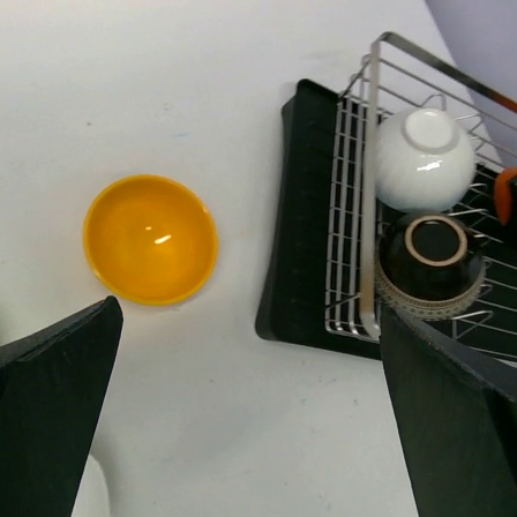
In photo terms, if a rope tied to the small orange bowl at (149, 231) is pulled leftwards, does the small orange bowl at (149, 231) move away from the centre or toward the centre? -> away from the centre
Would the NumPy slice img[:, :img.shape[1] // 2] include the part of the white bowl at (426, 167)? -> no
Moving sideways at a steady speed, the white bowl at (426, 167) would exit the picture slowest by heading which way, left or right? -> left
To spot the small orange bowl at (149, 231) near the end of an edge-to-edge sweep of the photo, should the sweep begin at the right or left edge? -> right
